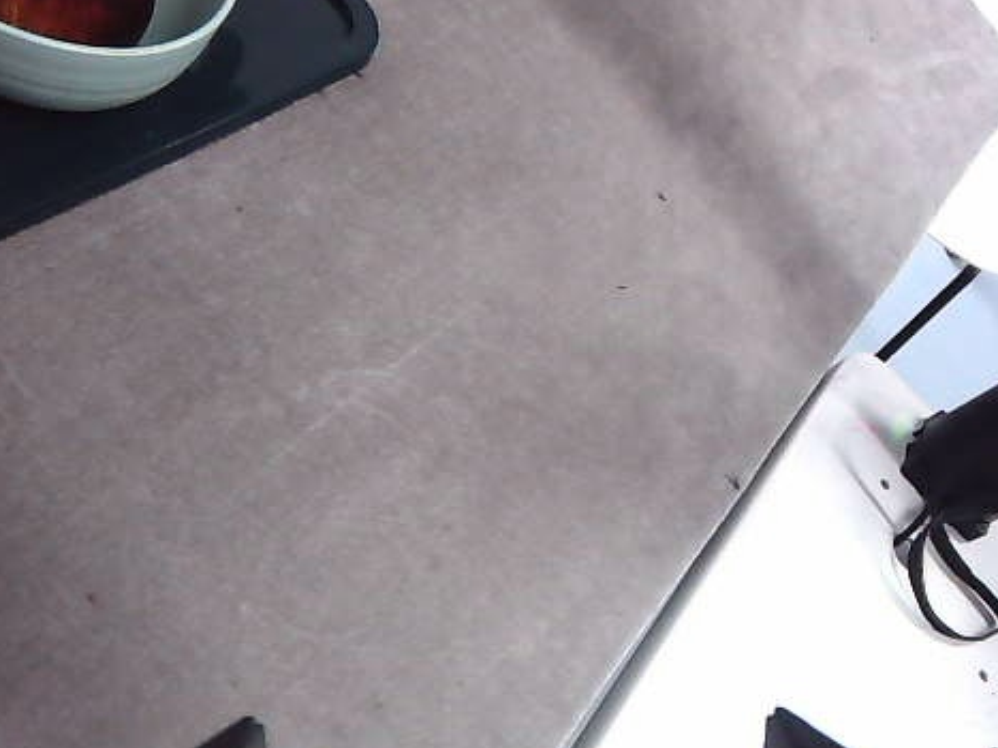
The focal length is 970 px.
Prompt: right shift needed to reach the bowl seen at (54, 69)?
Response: No

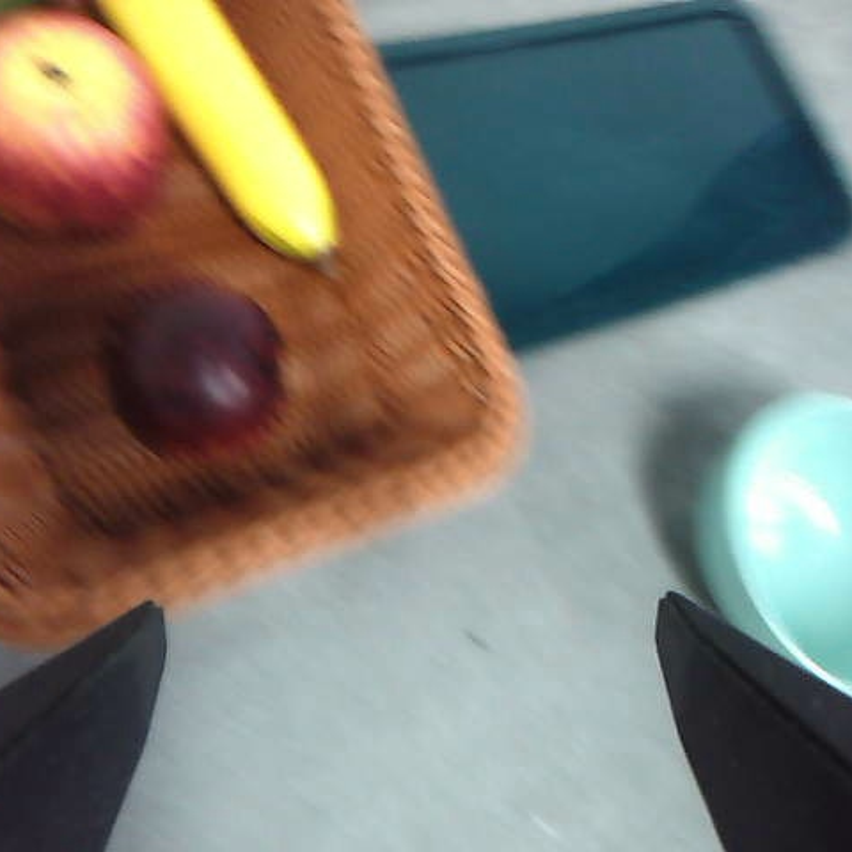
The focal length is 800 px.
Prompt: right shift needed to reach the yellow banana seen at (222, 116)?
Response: No

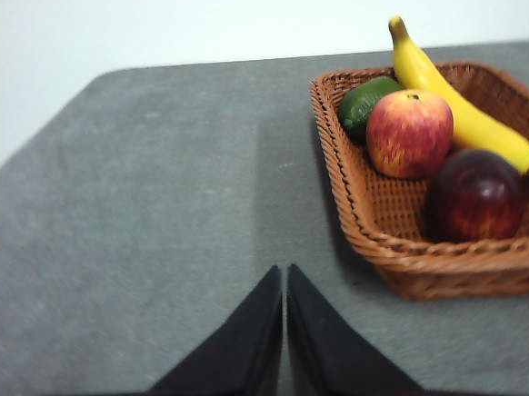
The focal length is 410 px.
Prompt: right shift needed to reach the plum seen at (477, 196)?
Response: Yes

